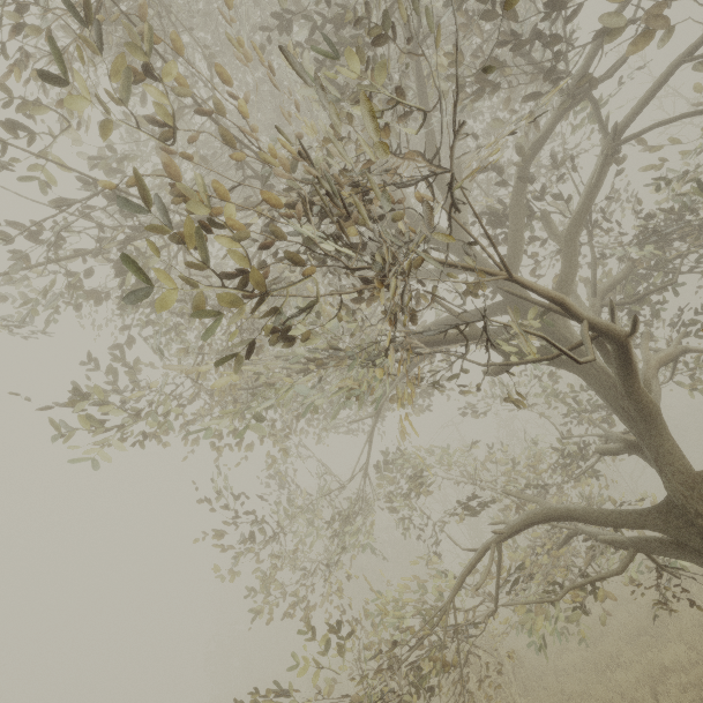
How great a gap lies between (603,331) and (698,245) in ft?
14.3

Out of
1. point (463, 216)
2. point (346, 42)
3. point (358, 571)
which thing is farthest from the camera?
point (358, 571)

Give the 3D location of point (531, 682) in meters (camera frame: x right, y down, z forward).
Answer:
(4.85, 8.93, 9.82)

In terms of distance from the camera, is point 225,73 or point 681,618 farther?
point 681,618

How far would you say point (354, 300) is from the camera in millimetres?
3947

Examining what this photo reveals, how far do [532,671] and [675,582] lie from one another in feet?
20.1

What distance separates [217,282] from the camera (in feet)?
28.4

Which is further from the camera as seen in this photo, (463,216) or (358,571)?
(358,571)

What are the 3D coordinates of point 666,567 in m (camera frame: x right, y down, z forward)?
(4.34, 2.97, 5.05)

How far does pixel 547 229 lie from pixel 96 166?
6536mm

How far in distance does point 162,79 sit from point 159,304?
1.67m

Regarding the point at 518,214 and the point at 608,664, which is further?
the point at 608,664

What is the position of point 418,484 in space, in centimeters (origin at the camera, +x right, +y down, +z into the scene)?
(131, 261, 724)

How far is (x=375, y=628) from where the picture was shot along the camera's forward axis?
5.74 m

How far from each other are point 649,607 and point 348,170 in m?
16.0

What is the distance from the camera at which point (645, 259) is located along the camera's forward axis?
6689 millimetres

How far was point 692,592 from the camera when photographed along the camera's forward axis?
454 inches

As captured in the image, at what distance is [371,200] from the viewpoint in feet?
9.33

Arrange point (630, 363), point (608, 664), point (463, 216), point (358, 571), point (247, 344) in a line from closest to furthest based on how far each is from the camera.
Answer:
point (247, 344) < point (630, 363) < point (463, 216) < point (608, 664) < point (358, 571)

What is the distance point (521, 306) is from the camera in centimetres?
582

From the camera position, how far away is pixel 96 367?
555 cm

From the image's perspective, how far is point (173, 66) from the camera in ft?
8.54
